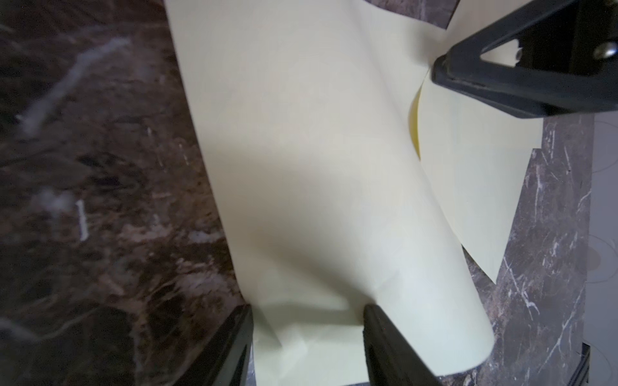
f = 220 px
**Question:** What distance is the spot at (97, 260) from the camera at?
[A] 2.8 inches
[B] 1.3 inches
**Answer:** [A] 2.8 inches

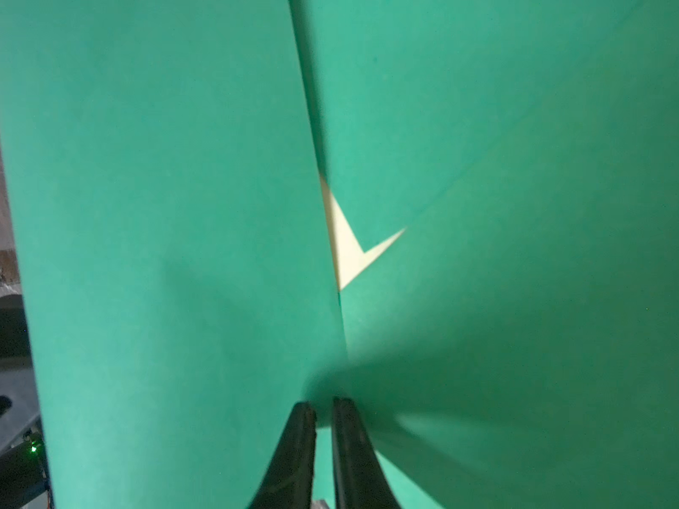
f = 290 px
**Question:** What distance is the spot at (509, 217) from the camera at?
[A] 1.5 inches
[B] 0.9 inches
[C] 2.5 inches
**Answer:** [C] 2.5 inches

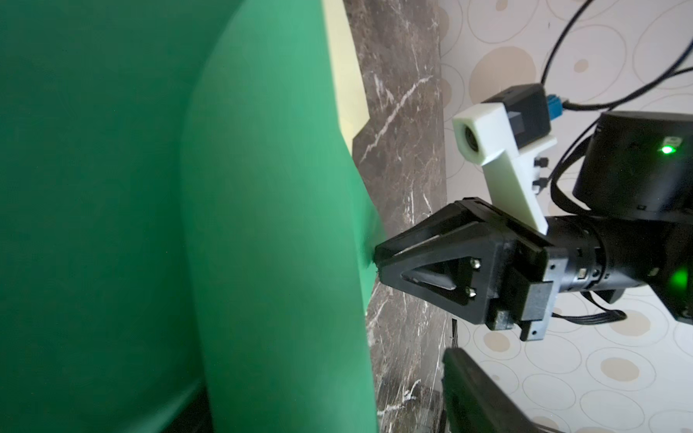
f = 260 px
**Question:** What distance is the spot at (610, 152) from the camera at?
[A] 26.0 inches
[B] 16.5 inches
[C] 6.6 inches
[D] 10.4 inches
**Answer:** [C] 6.6 inches

